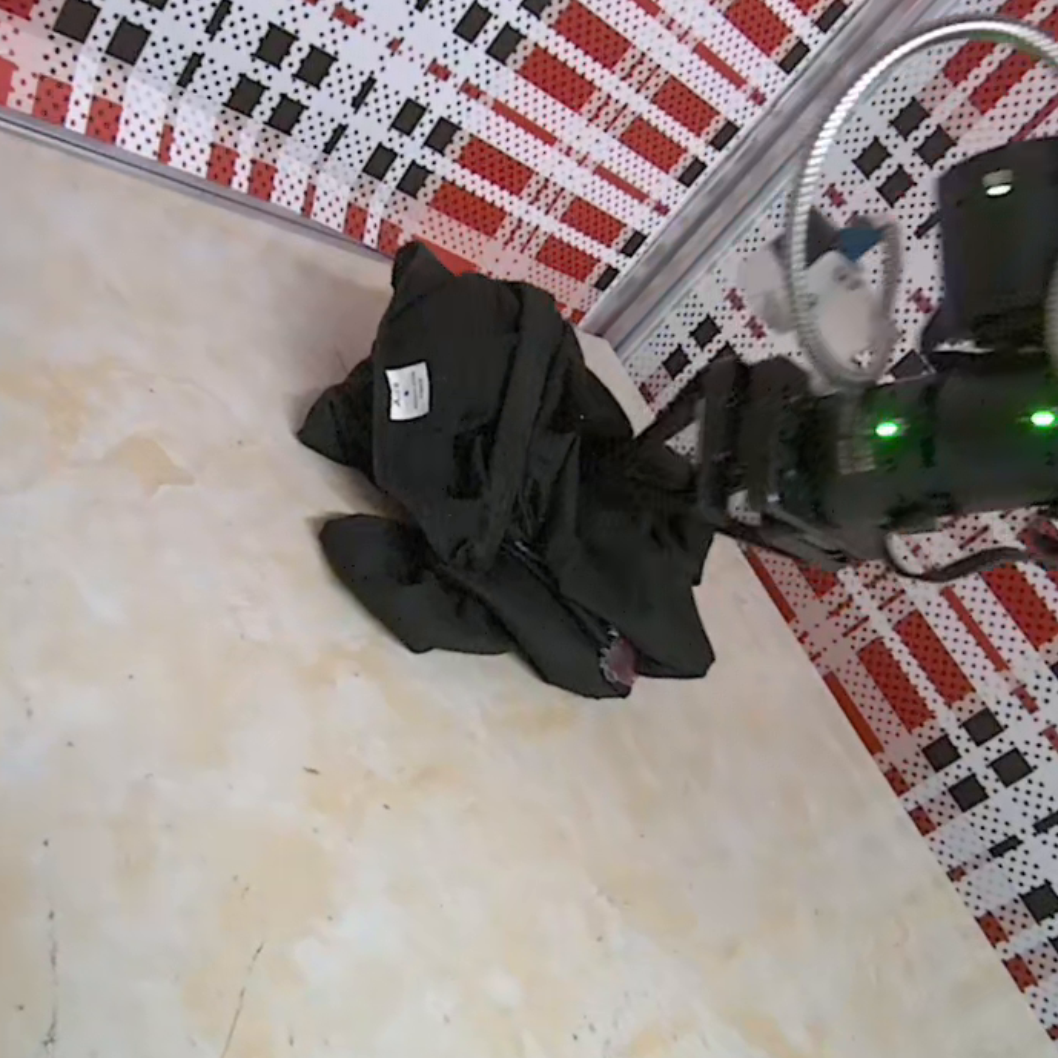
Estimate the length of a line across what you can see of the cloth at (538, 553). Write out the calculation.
Actual size ≈ 20.9 cm
Edges: (372, 350), (637, 674)
Size in pixels = √((637 - 372)² + (674 - 350)²) = 419 px
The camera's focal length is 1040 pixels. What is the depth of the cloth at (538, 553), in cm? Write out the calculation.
Distance = focal length × actual size / size in pixels = 1040 × 20.9 / 419 = 51.9 cm
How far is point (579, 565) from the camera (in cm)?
51.5
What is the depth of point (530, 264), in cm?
83.4
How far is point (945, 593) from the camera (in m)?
0.744
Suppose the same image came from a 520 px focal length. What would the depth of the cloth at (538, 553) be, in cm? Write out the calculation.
Distance = focal length × actual size / size in pixels = 520 × 20.9 / 419 = 25.9 cm
